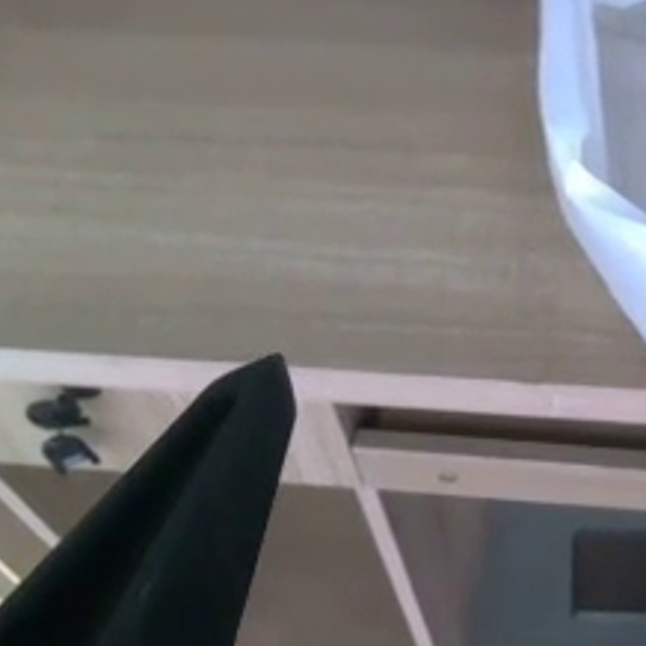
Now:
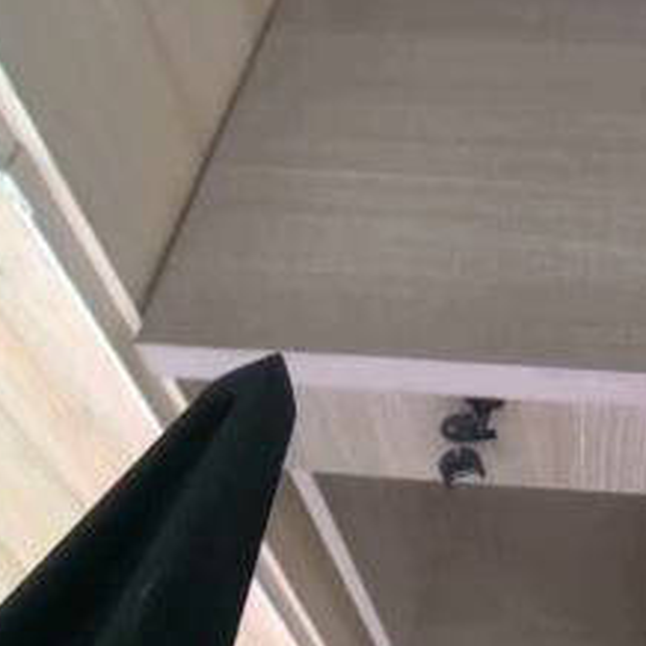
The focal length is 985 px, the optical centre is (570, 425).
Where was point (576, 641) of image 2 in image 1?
[359, 633]
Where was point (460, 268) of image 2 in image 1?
[44, 258]
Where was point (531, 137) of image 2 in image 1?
[156, 132]
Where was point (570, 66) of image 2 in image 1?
[216, 62]
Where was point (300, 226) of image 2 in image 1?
out of view
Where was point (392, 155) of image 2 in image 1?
[14, 149]
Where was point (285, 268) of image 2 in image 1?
out of view
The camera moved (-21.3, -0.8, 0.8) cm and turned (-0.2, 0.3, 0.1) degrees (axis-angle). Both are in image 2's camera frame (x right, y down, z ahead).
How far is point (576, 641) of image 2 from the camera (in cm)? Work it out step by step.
Match in image 1: (359, 633)
Lens distortion: small
With the camera's turn undone = (359, 633) rotated by (0.2, -0.3, -0.1) degrees = (354, 630)
Shift in x = 354 - 576 = -222 px
Pixels from centre = 354 - 570 = -216 px
Depth = (focal length * move right - pixels from centre * move ahead) / shift = (985 * (-21.3) - (-216) * 0.8) / (-222) = (-20980.5 - (-172.8)) / (-222) = -20807.7 / (-222) = 93.7 cm
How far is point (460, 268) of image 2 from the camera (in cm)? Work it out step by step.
Match in image 1: (44, 258)
Lens distortion: small
With the camera's turn undone = (44, 258) rotated by (0.2, -0.3, -0.1) degrees = (37, 255)
Shift in x = 37 - 460 = -423 px
Pixels from centre = 37 - 570 = -533 px
Depth = (focal length * move right - pixels from centre * move ahead) / shift = (985 * (-21.3) - (-533) * 0.8) / (-423) = (-20980.5 - (-426.4)) / (-423) = -20554.1 / (-423) = 48.6 cm
